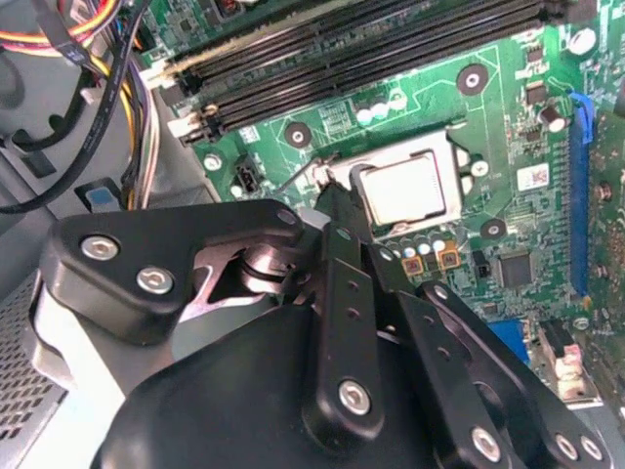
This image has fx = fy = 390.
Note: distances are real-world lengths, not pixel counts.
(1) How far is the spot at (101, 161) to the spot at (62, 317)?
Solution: 6.1 in.
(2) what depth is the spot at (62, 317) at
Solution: 2.8 in.
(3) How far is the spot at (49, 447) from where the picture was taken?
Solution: 3.8 in.
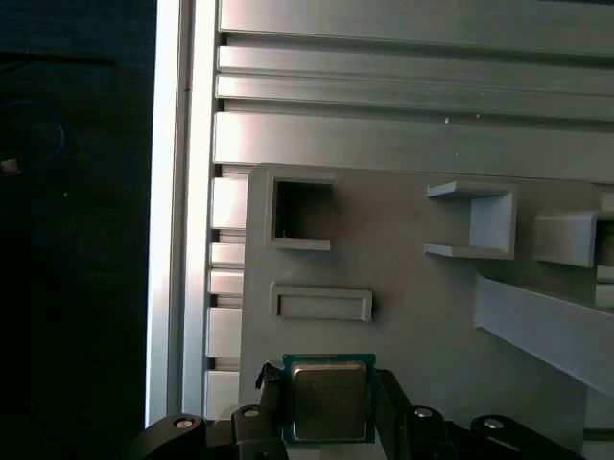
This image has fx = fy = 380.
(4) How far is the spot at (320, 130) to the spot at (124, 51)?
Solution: 42.2 in.
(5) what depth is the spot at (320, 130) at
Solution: 9.1 in.
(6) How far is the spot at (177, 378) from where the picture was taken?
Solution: 9.3 in.
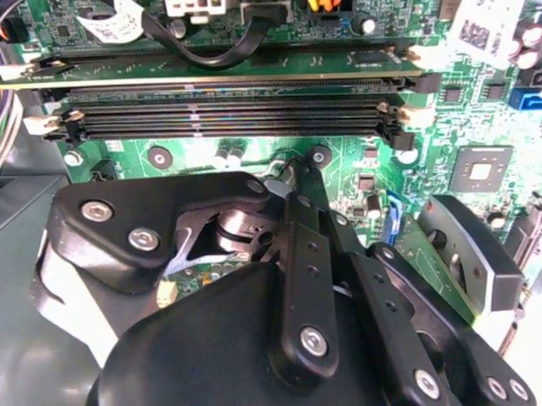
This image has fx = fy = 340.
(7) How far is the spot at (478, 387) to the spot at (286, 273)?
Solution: 2.0 in.
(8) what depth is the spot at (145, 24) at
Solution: 4.3 in.
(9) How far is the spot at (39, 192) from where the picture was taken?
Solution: 6.4 in.
